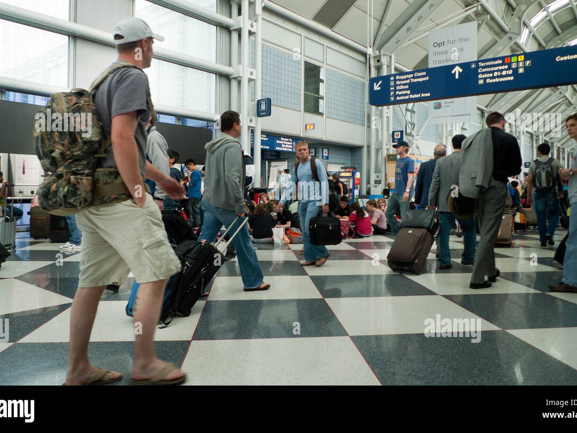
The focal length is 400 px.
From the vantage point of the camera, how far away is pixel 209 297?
11.6 feet

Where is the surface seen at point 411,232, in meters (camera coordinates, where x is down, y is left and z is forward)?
(0.19, -1.51, 4.84)

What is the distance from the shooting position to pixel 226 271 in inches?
190

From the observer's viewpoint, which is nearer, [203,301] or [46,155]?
[46,155]

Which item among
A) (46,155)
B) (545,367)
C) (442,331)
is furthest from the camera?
(442,331)

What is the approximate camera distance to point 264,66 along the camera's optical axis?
14.0 meters

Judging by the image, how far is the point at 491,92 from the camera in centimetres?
843

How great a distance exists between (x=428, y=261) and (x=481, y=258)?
180 cm

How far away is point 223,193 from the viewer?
3.52 metres

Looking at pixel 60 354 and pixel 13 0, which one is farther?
pixel 13 0

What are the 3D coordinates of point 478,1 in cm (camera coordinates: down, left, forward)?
(-833, -735, 1525)

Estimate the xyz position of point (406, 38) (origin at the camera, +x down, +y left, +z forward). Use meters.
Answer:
(-7.30, -4.84, 16.26)

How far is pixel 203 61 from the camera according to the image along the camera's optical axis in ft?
39.5

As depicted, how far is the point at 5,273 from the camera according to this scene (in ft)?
14.8

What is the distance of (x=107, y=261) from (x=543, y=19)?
80.4ft

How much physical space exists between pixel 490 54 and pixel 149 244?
2122 cm

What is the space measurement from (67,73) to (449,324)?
1056cm

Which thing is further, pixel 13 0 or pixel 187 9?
pixel 187 9

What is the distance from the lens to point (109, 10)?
10268mm

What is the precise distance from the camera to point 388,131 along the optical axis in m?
18.2

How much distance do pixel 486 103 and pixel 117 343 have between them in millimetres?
28044

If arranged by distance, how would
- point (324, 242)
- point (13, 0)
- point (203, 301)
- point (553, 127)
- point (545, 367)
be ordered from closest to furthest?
point (545, 367)
point (203, 301)
point (324, 242)
point (13, 0)
point (553, 127)

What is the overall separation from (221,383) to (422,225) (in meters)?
3.63
